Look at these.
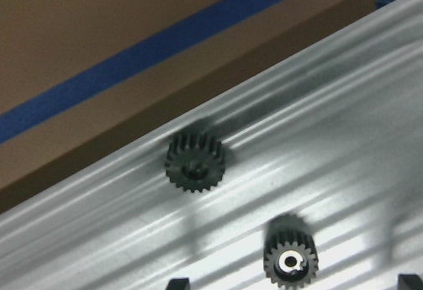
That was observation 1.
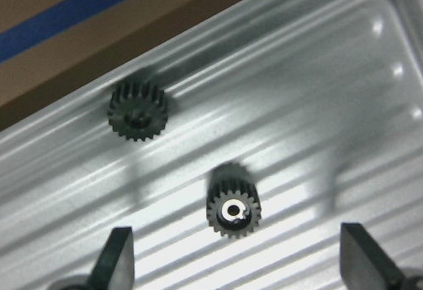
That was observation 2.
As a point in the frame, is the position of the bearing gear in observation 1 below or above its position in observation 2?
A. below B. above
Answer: A
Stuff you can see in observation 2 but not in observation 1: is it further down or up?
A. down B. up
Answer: A
